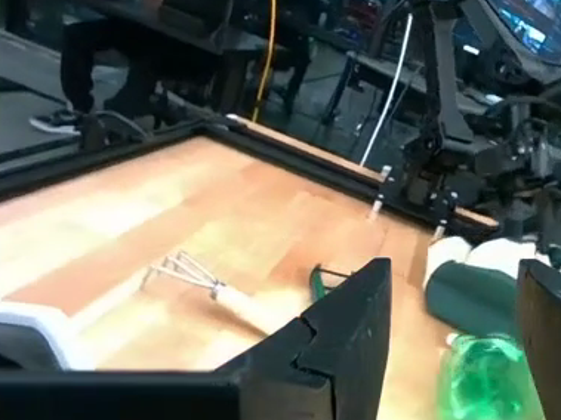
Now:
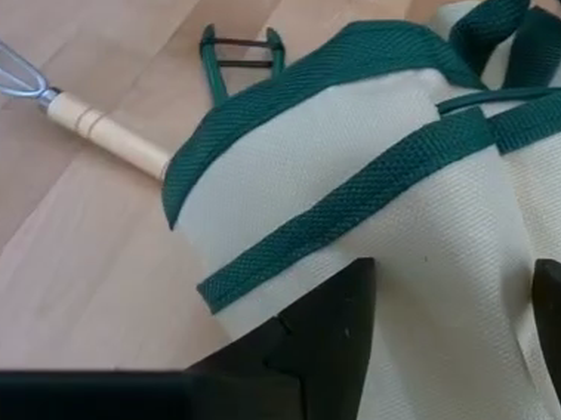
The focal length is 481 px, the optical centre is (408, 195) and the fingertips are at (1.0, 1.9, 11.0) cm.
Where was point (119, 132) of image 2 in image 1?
[259, 309]
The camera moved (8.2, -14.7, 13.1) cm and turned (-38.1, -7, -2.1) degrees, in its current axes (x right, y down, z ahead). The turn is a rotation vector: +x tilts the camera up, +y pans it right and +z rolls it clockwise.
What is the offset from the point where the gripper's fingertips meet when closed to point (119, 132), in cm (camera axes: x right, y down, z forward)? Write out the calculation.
In image 1: (259, 309)
Lens distortion: small
Without the rotation = (259, 309) rotated by (38.1, 7, 2.1) degrees = (317, -31)
Shift in x = 317 − 119 = 198 px
Pixels from centre = 317 − 408 = -91 px
Depth = (focal length × move right − pixels from centre × move ahead) / shift = (481 × 8.2 − (-91) × 13.1) / 198 = (3944.2 − (-1192.1)) / 198 = 5136.3 / 198 = 25.9 cm
Right of the camera = (x − centre x) × depth / focal length = (119 − 408) × 25.9 / 481 = -15.6 cm
Down from the camera = (y − centre y) × depth / focal length = (132 − 195) × 25.9 / 481 = -3.4 cm
Offset = (right, down, depth) − fingertips = (-15.6, -3.4, 25.9) − (1.0, 1.9, 11.0) = (-16.6, -5.3, 14.9) cm
Would closing now pinch that exact spot? no
